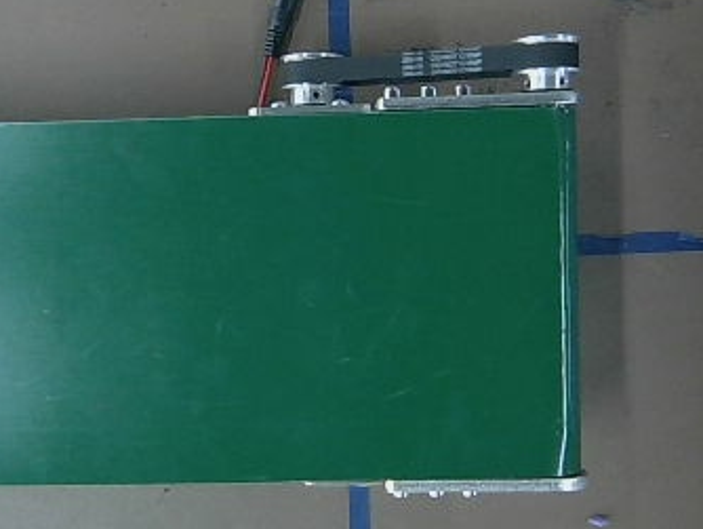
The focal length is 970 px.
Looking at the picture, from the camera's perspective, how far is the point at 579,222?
1.529ft

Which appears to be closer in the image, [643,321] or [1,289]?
[1,289]

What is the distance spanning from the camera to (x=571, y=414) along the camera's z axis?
0.399 meters

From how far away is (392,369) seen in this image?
1.302ft

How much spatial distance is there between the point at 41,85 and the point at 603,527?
34.2 cm

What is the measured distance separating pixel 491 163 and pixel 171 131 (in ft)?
0.423

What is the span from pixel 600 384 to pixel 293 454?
16.2 centimetres

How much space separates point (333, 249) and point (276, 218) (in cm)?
2.6

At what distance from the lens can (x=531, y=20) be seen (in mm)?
458

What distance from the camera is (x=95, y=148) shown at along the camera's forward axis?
39.0 centimetres

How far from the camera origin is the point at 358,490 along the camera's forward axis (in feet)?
1.551

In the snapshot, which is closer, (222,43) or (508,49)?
(508,49)

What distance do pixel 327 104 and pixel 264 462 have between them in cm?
14.9

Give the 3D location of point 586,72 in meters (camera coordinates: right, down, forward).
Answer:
(0.109, -0.090, 0.460)

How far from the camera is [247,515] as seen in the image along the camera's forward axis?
472 millimetres

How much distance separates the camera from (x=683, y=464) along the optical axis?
0.477 m

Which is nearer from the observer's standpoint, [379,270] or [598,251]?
[379,270]

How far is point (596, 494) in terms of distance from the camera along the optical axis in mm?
477

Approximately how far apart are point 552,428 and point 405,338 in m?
0.069

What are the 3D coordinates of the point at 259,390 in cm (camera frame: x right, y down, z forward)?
(-3.7, 5.1, 39.6)

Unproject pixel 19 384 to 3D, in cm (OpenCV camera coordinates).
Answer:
(-13.6, 4.9, 39.5)
